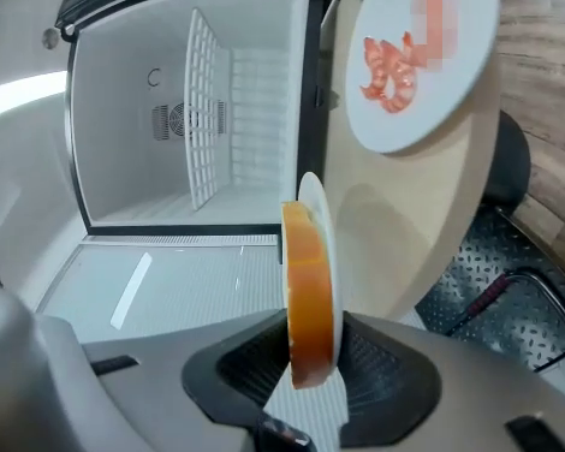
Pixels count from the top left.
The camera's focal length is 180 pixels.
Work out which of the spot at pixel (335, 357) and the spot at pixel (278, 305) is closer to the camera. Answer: the spot at pixel (335, 357)
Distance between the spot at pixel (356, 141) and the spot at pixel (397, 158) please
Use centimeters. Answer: 7.6cm
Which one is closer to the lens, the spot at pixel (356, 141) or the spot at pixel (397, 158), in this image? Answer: the spot at pixel (397, 158)
